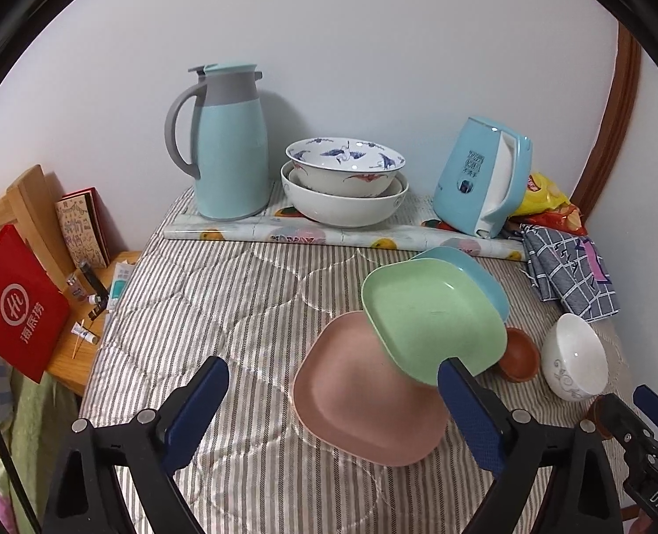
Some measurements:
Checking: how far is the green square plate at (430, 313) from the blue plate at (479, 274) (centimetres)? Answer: 12.9
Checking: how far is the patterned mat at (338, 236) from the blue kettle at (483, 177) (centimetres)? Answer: 25.2
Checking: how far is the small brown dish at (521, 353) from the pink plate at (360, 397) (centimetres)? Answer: 20.9
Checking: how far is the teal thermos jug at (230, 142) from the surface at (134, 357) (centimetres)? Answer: 29.8
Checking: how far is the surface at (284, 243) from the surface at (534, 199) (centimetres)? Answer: 49.5
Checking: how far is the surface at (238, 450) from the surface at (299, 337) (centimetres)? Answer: 13.4
